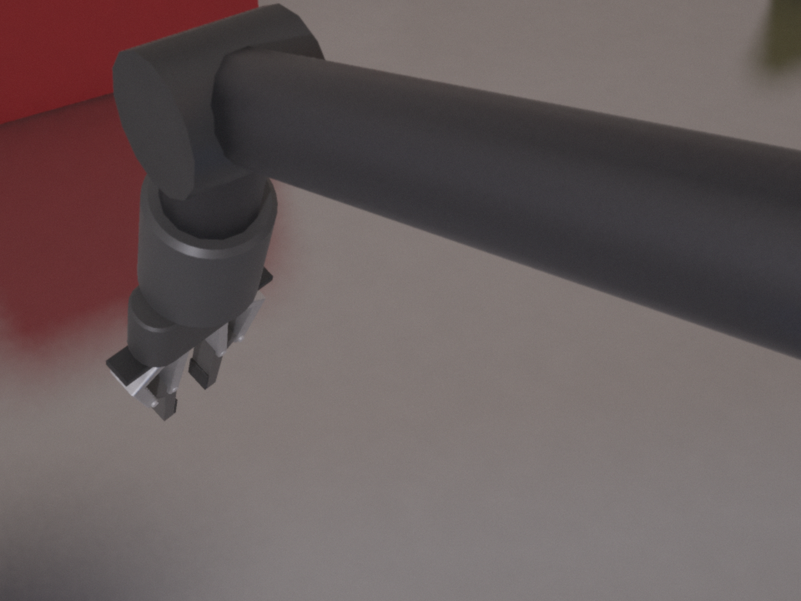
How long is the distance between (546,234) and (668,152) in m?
0.038

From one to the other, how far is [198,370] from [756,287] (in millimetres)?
485

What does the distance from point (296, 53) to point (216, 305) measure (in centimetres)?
15.1

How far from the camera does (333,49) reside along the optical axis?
271.1cm

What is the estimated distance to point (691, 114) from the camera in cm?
251.1

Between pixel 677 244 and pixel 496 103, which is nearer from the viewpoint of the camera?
pixel 677 244

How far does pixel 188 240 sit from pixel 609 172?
254mm

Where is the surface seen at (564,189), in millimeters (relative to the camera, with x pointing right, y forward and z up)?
(41, 263, 28)

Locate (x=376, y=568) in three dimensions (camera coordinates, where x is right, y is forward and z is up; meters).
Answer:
(-0.035, 1.517, -0.389)

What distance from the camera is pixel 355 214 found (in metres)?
2.170

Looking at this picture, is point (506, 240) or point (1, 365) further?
point (1, 365)

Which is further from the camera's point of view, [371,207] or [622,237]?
[371,207]

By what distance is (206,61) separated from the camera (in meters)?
0.384

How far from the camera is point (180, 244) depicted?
461 mm

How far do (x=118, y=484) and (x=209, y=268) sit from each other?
1238mm

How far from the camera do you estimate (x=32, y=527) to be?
155.4cm

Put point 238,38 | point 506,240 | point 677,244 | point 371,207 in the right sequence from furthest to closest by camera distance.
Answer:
point 238,38 → point 371,207 → point 506,240 → point 677,244

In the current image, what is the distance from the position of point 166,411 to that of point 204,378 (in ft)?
0.107

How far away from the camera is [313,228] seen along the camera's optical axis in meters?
2.130

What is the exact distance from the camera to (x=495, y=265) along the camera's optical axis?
2.055m

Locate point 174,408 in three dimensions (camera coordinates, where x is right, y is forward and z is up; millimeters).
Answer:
(-142, 658, -68)

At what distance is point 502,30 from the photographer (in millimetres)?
2820

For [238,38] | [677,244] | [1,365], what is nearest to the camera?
[677,244]
